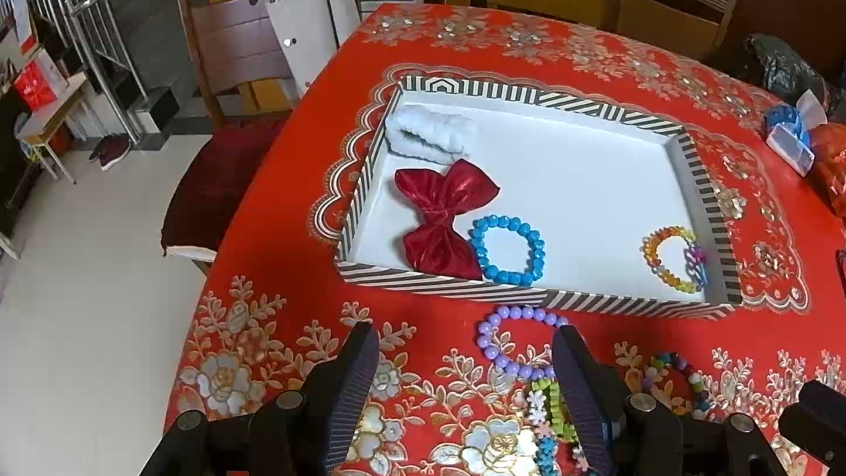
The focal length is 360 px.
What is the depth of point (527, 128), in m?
0.366
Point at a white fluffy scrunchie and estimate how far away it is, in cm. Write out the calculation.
Location: (417, 131)
Endpoints: (385, 124), (474, 145)
Size in the image = sqrt((474 - 385)**2 + (145 - 124)**2) = 91 px
True size ~ 8.2 cm
Distance = focal length * true size / size in the image = 360 * 8.2 / 91 = 32.4 cm
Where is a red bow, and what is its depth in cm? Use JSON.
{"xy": [434, 247], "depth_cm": 26.3}
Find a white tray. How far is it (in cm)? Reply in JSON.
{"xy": [596, 175], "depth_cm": 33.9}
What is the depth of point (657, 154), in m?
0.369
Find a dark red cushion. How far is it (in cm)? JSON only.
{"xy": [212, 186], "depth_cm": 69.1}
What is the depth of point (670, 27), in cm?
76.2
